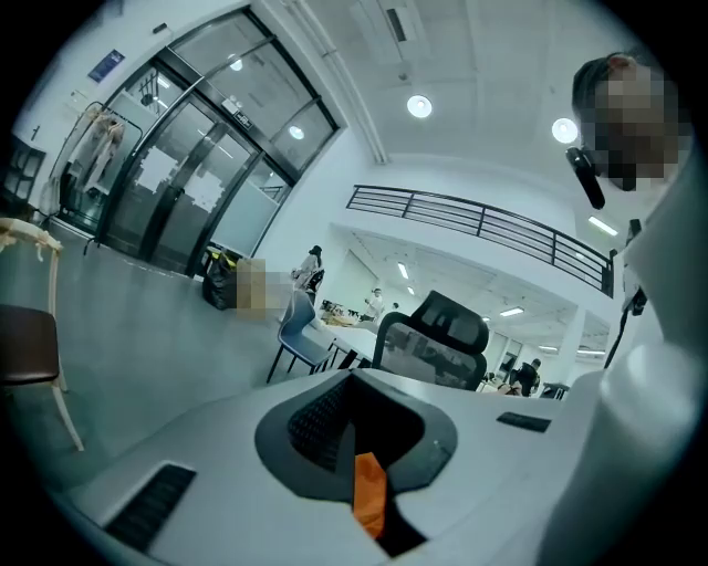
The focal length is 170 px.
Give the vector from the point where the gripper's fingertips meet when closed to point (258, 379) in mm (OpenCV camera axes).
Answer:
(-770, 753, 1035)

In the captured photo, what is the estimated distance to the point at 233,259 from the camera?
103.88 inches

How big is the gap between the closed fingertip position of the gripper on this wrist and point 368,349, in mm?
855

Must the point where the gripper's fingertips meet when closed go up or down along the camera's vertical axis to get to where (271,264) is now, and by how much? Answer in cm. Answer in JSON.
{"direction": "up", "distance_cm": 37.2}

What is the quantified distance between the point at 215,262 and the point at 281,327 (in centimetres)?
171.0

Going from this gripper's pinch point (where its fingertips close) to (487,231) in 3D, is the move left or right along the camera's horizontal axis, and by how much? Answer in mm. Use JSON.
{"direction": "right", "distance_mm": 2381}

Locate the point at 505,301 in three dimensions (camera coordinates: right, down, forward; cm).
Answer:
(364.9, 47.5, 313.8)

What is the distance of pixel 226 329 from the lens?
5.079 ft

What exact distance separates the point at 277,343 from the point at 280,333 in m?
0.883

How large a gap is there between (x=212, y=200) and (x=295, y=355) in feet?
8.668

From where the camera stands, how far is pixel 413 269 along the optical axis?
4.870 meters

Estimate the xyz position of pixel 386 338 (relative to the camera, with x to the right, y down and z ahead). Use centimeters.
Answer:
(12.8, 21.2, 58.8)

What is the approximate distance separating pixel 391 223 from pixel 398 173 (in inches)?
67.44

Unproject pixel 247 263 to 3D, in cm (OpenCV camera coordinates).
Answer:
(-162.7, -27.7, 235.3)

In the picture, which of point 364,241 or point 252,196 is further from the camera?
point 364,241

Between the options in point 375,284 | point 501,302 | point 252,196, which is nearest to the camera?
point 252,196

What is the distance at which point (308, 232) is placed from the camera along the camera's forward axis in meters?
3.431

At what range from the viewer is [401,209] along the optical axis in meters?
3.253

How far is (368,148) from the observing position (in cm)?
368.3

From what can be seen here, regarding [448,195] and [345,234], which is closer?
[448,195]

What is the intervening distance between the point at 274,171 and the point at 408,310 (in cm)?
629.8

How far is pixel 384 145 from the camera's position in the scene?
363.0 centimetres

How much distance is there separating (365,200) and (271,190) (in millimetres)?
2112

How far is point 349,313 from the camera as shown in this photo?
613.2 centimetres

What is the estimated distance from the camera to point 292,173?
9.347 ft

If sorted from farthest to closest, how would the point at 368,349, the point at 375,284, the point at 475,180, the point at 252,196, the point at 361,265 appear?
the point at 375,284 → the point at 361,265 → the point at 475,180 → the point at 252,196 → the point at 368,349

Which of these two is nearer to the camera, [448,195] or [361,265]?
[448,195]
